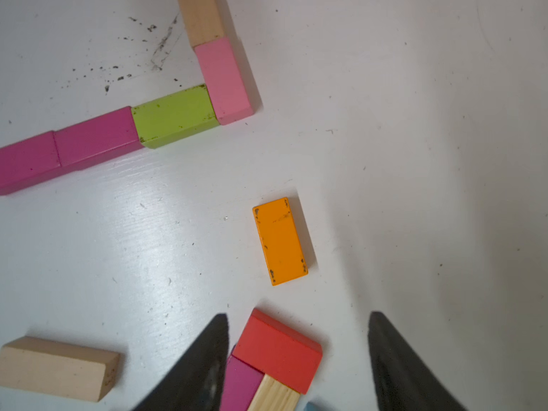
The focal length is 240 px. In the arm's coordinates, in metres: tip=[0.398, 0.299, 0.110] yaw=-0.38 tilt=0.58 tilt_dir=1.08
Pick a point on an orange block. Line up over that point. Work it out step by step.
Orange block: at (279, 240)
Going straight down, the gripper lands at: (286, 279)
Error right in the image ≈ -0.004 m
Error up in the image ≈ 0.027 m
Image right, in the arm's axes = (cos(yaw), sin(yaw)) = (cos(-0.38), sin(-0.38)) = (0.929, -0.371)
Image up, in the arm's axes = (-sin(yaw), cos(yaw)) = (0.371, 0.929)
Move = error right · image right + error up · image up = -0.004 · (0.929, -0.371) + 0.027 · (0.371, 0.929) = (0.006, 0.027) m
New position = tip + move = (0.398, 0.299) + (0.006, 0.027) = (0.404, 0.326) m
Length of the move = √(0.006² + 0.027²) = 0.028 m
Lined up to begin with (within 0.02 m)? 0.028 ≥ 0.02, so no
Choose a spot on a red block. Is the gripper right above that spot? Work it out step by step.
Red block: at (278, 349)
Going straight down, the gripper lands at: (286, 279)
Error right in the image ≈ -0.005 m
Error up in the image ≈ -0.047 m
Image right, in the arm's axes = (cos(yaw), sin(yaw)) = (cos(-0.38), sin(-0.38)) = (0.929, -0.371)
Image up, in the arm's axes = (-sin(yaw), cos(yaw)) = (0.371, 0.929)
Move = error right · image right + error up · image up = -0.005 · (0.929, -0.371) + (-0.047) · (0.371, 0.929) = (-0.022, -0.042) m
New position = tip + move = (0.398, 0.299) + (-0.022, -0.042) = (0.376, 0.257) m
Length of the move = √((-0.022)² + (-0.042)²) = 0.047 m
Lined up (within 0.02 m)? 0.047 ≥ 0.02, so no
